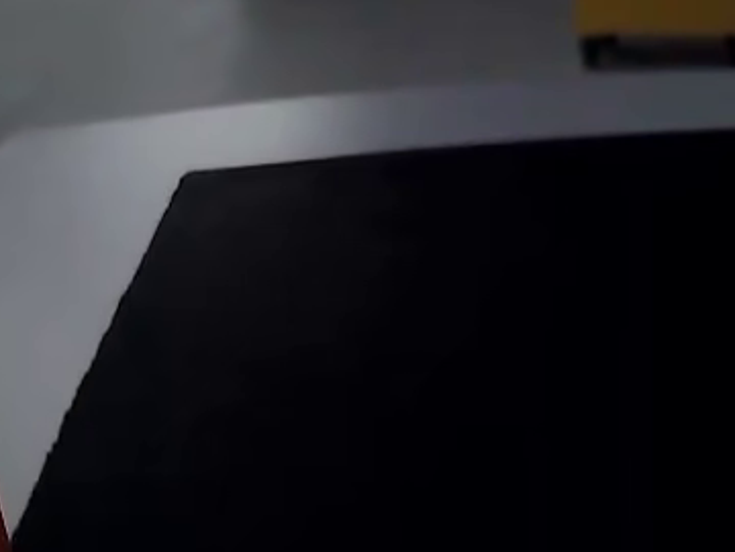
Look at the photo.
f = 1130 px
Prompt: Please compute the straight-line distance between the spot at 617,123 and the spot at 335,332. In centimetres, please. A rough figure will do. Digits only.
Response: 41

Prompt: depth check: the spot at 513,60 vs the spot at 570,105, which is farther
Response: spot at 513,60

Prompt: Tell me how far into the scene the spot at 335,332 sits, measured from the camera. In centimetres, please. A rough figure will do. Digits only.
Response: 62

Prompt: Is it the case that the spot at 472,25 lies farther from the camera than the spot at 60,322?
Response: Yes

Prompt: How far is the spot at 617,123 from where the picture was taken (centimetres)? A rough figure will do. Digits only.
Response: 92

